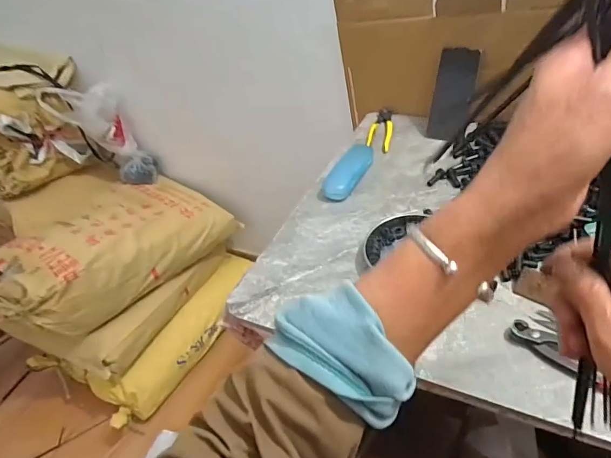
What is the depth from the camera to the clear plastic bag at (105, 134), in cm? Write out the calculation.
Edge pixels: (54, 89), (156, 181)
True size across the line of sight ≈ 43.1 cm
Apparent size = √((156 − 54)² + (181 − 89)²) = 137 px
Focal length ≈ 410 px
Depth = focal length × true size ÷ apparent size = 410 × 43.1 ÷ 137 = 129.0 cm
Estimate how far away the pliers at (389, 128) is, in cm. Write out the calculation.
Edge pixels: (391, 111), (382, 152)
True size across the line of sight ≈ 8.7 cm
Apparent size = √((391 − 382)² + (152 − 111)²) = 42 px
Depth = focal length × true size ÷ apparent size = 410 × 8.7 ÷ 42 = 84.9 cm
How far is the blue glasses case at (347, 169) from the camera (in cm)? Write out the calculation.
Edge pixels: (367, 145), (327, 200)
True size across the line of sight ≈ 12.3 cm
Apparent size = √((367 − 327)² + (200 − 145)²) = 68 px
Depth = focal length × true size ÷ apparent size = 410 × 12.3 ÷ 68 = 74.2 cm
